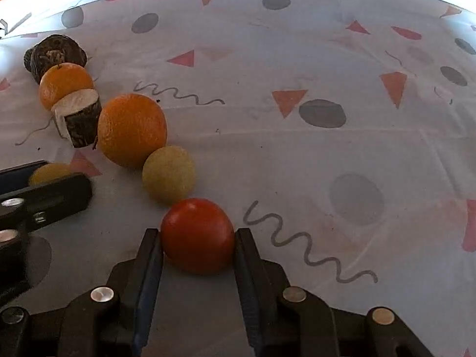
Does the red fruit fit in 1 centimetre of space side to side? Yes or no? no
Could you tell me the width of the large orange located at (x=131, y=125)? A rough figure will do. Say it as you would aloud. four centimetres
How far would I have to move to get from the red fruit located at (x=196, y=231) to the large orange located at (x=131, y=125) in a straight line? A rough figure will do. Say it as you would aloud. six centimetres
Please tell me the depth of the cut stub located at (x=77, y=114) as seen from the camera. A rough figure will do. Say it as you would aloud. sixteen centimetres
